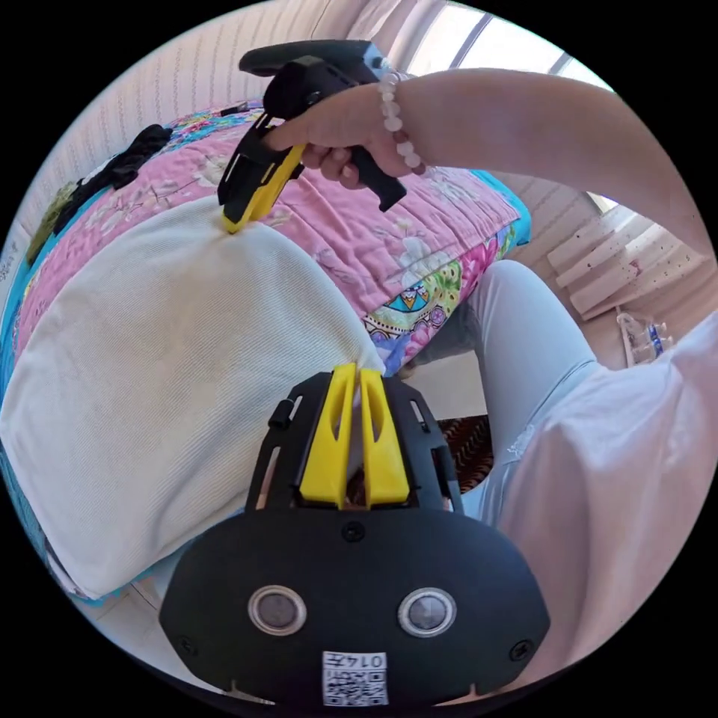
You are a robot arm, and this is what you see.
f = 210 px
Q: Find the distance between the point at (x=360, y=292) and the camera. Answer in cm. Return JSON.
A: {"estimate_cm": 22.3}
Q: At what distance from the camera does the point at (x=414, y=538) appear in cm? Return JSON.
A: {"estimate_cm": 4.3}
Q: Depth to the point at (x=482, y=530), please. Answer in cm. Return JSON.
A: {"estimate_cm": 4.3}
Q: Distance of the point at (x=361, y=274) from the lens in cm? Return JSON.
A: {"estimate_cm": 22.6}
Q: Is the point at (x=387, y=330) or the point at (x=402, y=433) the nearer one? Return JSON.
A: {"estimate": "point at (x=402, y=433)"}
Q: Compute the depth of the point at (x=321, y=433) in camera coordinates. Answer in cm. Return JSON.
A: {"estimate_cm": 7.9}
Q: How distant is the point at (x=482, y=530) from the point at (x=321, y=433) in cm? Return JSON.
A: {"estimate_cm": 6.5}
